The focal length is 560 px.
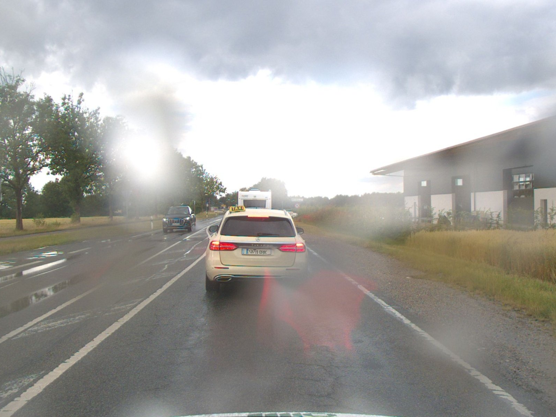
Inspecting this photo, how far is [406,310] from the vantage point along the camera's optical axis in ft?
27.7

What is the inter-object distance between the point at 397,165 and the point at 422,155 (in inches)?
505

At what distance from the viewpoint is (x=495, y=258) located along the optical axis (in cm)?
1736

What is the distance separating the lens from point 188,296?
9688 mm

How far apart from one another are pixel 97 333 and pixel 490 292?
7652 millimetres

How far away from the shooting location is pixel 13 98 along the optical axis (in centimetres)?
4033

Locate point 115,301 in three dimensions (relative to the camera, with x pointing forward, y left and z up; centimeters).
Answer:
(907, 264, -144)

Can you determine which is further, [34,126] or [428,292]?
[34,126]

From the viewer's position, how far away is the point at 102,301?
29.7 feet

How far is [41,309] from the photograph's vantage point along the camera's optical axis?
852cm

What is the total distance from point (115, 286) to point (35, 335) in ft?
13.5

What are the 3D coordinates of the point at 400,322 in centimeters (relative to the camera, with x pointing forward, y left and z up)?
(765, -165, -147)

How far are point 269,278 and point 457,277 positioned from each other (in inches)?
241

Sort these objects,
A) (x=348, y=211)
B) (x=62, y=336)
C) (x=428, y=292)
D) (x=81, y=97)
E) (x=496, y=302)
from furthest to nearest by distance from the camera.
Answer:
(x=81, y=97) > (x=348, y=211) > (x=428, y=292) > (x=496, y=302) > (x=62, y=336)

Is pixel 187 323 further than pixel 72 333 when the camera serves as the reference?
Yes

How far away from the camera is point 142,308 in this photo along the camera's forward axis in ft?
27.6

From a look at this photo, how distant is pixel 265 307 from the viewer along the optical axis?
882 cm

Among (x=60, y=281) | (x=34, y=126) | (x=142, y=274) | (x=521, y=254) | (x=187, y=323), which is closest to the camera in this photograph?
(x=187, y=323)

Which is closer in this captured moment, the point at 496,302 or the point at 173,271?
the point at 496,302

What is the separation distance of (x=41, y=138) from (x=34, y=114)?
274 centimetres

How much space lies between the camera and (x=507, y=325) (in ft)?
25.6

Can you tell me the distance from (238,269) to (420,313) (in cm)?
292

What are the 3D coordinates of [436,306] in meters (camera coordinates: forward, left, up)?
(9.34, -2.62, -1.54)
